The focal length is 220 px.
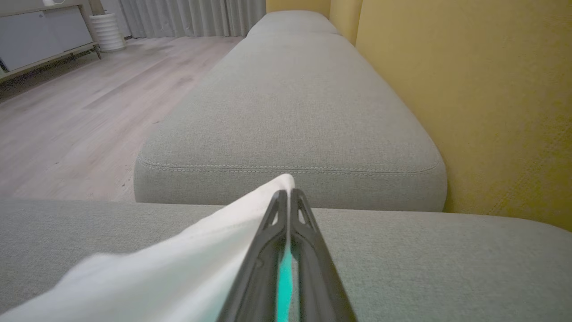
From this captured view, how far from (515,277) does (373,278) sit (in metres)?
0.124

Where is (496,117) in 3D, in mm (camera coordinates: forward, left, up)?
(306, -303, 88)

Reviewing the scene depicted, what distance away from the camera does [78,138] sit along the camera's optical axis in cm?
104.1

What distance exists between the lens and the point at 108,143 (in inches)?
39.52

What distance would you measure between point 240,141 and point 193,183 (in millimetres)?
100

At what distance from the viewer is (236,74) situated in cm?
58.6

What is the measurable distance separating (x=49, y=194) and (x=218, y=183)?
2.792 ft

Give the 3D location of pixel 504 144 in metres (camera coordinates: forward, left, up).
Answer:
(0.298, -0.306, 0.049)

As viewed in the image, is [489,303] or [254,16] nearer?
[489,303]

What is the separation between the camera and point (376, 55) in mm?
812

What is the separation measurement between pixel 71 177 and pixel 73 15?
2.103 meters

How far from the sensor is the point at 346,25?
4.236ft

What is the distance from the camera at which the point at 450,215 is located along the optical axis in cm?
25.1

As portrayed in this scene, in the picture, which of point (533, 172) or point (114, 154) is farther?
point (114, 154)

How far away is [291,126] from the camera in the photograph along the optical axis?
0.388m

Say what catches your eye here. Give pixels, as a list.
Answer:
- white sleeve (178,264)

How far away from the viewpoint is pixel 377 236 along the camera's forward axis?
0.212m

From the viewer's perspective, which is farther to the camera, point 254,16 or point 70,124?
point 254,16
